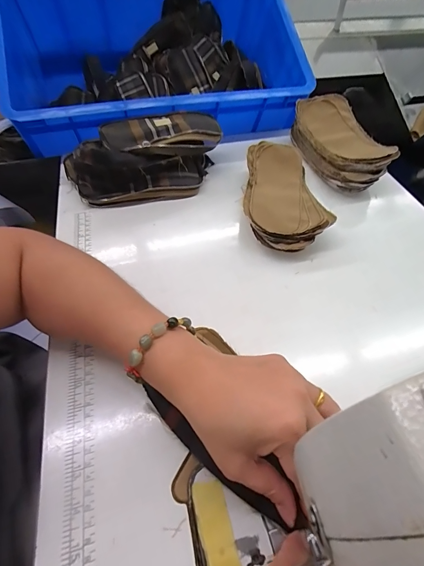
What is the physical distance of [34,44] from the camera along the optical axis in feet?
2.30

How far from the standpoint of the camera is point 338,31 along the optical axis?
855 mm

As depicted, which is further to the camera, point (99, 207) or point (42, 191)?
point (42, 191)

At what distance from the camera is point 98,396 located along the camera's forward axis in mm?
291

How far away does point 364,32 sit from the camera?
0.87m

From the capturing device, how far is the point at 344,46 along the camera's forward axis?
88.0 centimetres

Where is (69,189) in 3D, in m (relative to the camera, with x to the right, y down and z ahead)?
(-0.221, -0.144, 0.476)

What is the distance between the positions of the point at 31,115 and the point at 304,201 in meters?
0.43

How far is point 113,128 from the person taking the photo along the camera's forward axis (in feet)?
1.45

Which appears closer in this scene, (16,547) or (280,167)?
(16,547)

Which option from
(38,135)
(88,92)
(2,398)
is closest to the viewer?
(2,398)

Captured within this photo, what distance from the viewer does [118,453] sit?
10.31 inches

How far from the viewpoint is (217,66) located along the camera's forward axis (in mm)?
687

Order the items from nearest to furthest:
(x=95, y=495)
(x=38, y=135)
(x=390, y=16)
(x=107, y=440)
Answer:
(x=95, y=495) < (x=107, y=440) < (x=38, y=135) < (x=390, y=16)

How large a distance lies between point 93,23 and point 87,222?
64.9 cm

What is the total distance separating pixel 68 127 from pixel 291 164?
36.4 centimetres

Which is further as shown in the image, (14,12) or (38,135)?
(14,12)

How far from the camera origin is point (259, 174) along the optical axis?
477 millimetres

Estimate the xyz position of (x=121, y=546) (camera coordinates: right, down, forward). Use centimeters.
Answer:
(-6.6, 19.2, 22.4)

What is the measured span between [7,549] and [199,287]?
1.080 ft

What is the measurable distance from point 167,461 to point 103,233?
29.9 cm

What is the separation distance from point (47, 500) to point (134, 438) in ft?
0.24

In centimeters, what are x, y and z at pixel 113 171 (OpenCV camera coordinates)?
(-13.6, -15.3, 42.6)
